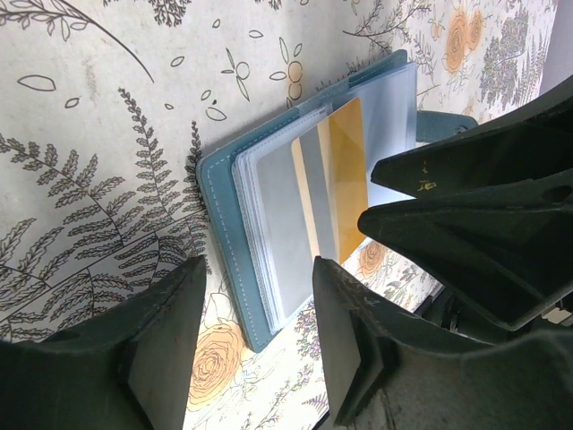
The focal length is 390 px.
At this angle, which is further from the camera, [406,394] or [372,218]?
[372,218]

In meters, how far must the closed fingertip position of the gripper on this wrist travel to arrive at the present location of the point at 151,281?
0.041

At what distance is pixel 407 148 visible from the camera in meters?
0.248

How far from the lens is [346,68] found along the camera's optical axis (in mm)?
198

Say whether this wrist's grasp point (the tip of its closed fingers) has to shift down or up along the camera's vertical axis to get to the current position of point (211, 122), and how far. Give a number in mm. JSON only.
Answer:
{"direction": "up", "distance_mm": 54}

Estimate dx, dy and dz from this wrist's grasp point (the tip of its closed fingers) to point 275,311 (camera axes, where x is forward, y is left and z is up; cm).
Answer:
(3.5, -0.5, -2.6)

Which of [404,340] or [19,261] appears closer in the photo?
[404,340]

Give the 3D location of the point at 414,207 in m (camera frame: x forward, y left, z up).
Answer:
(0.169, -0.055, 0.003)

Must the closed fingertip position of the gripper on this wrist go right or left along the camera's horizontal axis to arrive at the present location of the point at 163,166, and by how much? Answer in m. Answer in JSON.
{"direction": "left", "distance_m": 0.032}

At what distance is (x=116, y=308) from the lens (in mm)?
89

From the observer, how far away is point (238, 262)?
0.160 meters

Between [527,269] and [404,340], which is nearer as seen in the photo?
[404,340]

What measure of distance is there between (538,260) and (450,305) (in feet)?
0.975

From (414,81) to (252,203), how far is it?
5.70 inches

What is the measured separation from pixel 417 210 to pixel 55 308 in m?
0.140

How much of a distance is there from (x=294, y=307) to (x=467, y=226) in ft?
0.288

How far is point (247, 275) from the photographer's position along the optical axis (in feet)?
0.541

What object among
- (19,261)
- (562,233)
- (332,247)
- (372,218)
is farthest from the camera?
(332,247)

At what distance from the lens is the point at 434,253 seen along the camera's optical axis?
0.582 feet

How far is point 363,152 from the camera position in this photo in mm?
206

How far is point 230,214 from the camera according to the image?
5.81 inches

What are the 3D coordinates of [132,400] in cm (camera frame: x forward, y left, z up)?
(6.5, 2.7, -3.3)

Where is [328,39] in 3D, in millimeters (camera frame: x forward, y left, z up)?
(182, -19, 82)

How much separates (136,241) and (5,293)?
4.0 cm

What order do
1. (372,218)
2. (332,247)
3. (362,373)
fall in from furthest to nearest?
(332,247)
(372,218)
(362,373)

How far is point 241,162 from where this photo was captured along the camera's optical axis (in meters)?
0.141

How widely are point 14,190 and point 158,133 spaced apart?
4.6cm
